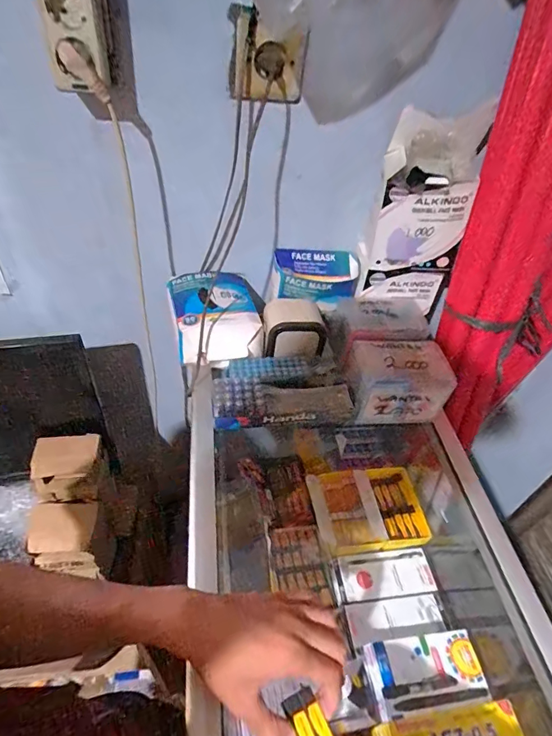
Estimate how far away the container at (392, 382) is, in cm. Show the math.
Endpoints: (344, 377), (455, 377)
Physical span ≈ 16.0 cm
Apparent span = 455 - 344 = 111 px
Focal length ≈ 430 px
Distance = focal length × physical span / apparent span = 430 × 16.0 / 111 = 62.0 cm
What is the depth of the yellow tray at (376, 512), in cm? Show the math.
Endpoints: (314, 517), (419, 502)
Physical span ≈ 17.6 cm
Apparent span = √((419 - 314)² + (517 - 502)²) = 106 px
Distance = focal length × physical span / apparent span = 430 × 17.6 / 106 = 71.4 cm
